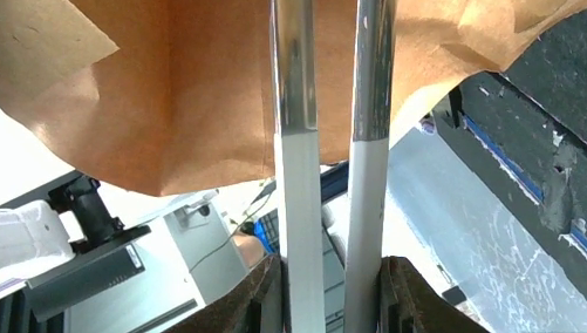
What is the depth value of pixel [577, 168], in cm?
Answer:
about 25.6 centimeters
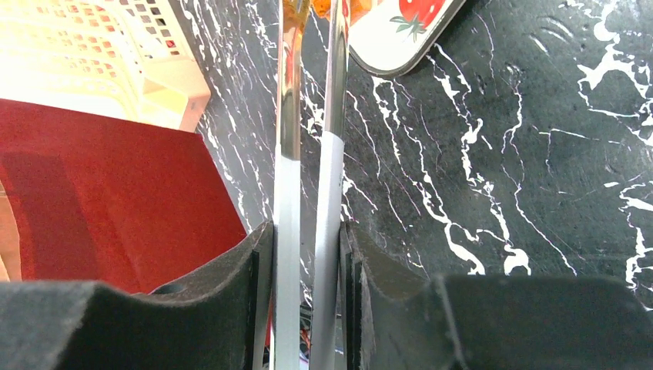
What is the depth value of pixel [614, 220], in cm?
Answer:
about 19.3 centimeters
